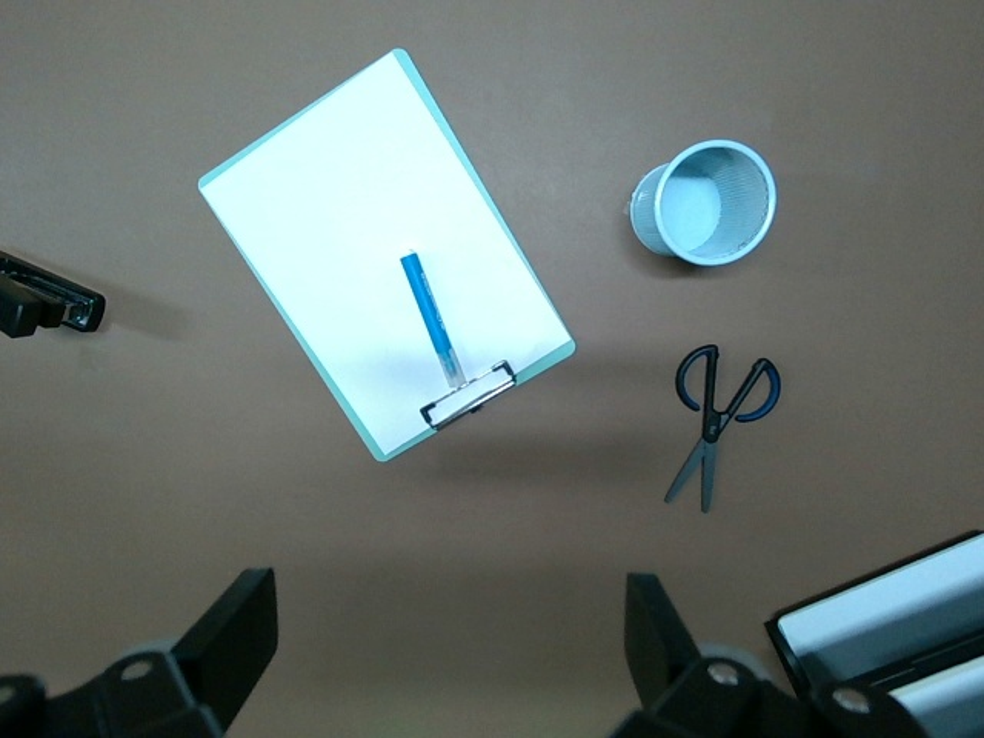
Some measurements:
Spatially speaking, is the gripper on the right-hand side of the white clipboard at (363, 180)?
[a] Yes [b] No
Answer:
[a]
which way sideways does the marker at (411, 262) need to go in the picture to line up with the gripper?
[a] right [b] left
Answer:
[a]
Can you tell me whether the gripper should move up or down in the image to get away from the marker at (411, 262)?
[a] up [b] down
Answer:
[b]
